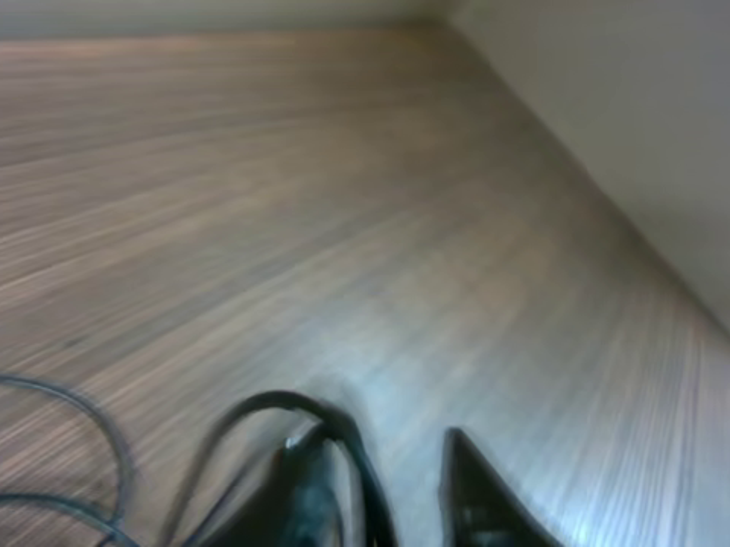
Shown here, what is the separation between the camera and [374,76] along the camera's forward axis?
585 millimetres

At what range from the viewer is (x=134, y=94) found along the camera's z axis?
37.3cm

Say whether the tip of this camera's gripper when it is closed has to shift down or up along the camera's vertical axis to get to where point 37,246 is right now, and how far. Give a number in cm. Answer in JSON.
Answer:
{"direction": "up", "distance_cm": 4.8}

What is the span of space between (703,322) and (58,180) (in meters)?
0.838

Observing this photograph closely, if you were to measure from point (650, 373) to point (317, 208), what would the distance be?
437mm

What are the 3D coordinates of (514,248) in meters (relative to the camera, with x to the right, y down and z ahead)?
(0.168, -0.028, 0.544)

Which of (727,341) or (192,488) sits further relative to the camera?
(727,341)

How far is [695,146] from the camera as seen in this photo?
2.297ft

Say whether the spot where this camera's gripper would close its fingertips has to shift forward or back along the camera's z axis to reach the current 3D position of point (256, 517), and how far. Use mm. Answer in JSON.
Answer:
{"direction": "back", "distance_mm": 34}

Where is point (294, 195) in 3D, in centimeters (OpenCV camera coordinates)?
(-5.7, -6.4, 40.5)

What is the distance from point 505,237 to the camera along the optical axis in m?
0.546

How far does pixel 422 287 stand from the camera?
42.7 cm

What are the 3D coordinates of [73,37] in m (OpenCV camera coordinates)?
(-0.214, -0.174, 0.373)

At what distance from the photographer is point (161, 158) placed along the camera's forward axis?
1.162 ft

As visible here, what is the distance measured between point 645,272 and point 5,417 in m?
0.761

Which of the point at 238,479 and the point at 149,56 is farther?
the point at 149,56

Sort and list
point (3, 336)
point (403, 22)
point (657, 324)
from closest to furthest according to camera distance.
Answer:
point (3, 336)
point (657, 324)
point (403, 22)

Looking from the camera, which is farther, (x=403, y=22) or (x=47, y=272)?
(x=403, y=22)

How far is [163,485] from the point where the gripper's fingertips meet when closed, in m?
0.196

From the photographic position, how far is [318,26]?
0.578m

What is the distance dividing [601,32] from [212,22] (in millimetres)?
567

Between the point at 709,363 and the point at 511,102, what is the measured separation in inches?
19.33

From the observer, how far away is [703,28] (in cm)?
64.0

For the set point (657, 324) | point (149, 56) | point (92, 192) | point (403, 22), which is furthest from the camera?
point (403, 22)

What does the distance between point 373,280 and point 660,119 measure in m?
0.587

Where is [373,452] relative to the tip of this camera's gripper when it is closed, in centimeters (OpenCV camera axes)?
(0.1, 8.1, 22.1)

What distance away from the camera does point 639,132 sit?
0.736m
